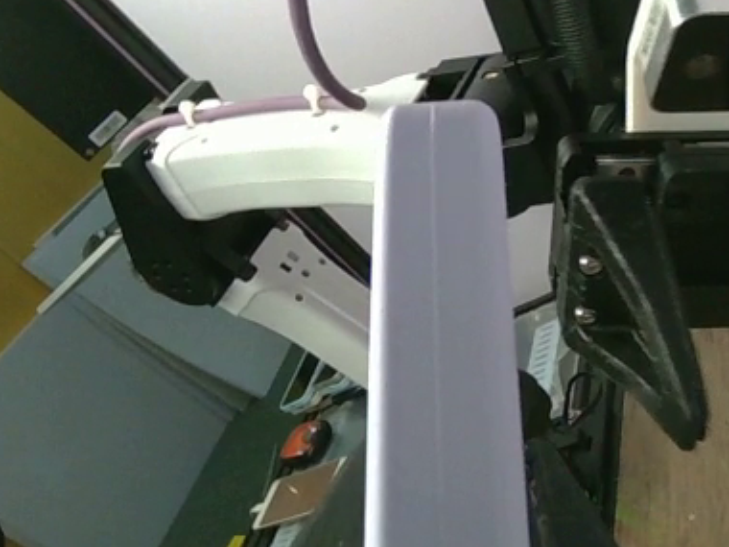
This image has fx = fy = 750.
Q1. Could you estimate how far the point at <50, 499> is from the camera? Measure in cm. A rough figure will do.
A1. about 336 cm

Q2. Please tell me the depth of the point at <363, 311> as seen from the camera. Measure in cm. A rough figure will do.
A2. about 54 cm

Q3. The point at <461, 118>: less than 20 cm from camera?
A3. yep

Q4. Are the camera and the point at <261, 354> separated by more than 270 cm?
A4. yep

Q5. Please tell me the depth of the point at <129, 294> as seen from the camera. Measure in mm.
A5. about 3669 mm

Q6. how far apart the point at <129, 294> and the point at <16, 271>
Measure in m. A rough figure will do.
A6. about 0.48 m

